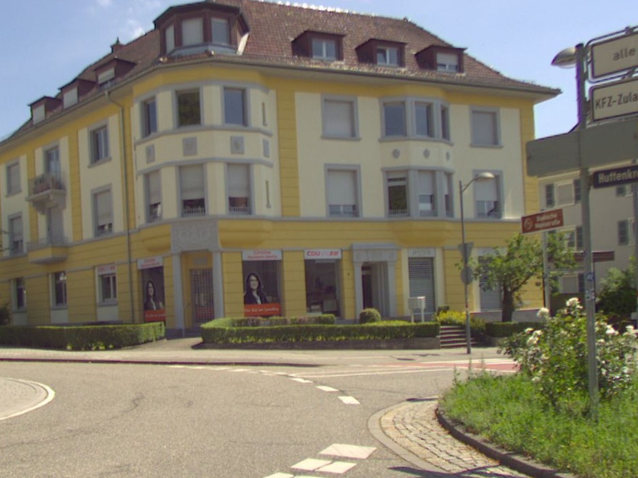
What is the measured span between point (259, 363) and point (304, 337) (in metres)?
5.38

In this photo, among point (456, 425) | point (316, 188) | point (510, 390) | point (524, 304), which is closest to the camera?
point (456, 425)

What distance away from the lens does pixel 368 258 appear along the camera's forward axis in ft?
108

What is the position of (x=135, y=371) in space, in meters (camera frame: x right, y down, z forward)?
(-4.32, 3.05, 16.73)

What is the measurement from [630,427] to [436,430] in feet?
7.58

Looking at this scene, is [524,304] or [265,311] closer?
[265,311]

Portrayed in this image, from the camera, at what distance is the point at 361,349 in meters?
26.0

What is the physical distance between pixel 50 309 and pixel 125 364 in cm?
1937

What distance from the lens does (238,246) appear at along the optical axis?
29882 mm

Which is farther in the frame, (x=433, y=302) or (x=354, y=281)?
(x=433, y=302)

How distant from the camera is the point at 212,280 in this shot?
97.2 feet

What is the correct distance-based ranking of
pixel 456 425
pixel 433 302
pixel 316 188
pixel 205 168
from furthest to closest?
pixel 433 302
pixel 316 188
pixel 205 168
pixel 456 425

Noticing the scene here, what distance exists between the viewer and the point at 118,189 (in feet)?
107

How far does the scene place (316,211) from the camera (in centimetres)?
3210

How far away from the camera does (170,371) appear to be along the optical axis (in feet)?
55.2

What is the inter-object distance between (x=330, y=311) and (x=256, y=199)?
6.15 metres

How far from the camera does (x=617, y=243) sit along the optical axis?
48.5m

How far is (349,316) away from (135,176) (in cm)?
1114

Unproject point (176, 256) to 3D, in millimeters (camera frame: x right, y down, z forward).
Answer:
(-5714, 623, 28979)

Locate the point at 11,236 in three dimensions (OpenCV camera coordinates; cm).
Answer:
(-1764, -29, 3984)

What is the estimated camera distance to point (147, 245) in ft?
98.9

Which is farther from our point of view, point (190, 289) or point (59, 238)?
point (59, 238)

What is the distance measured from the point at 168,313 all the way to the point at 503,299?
1382 cm
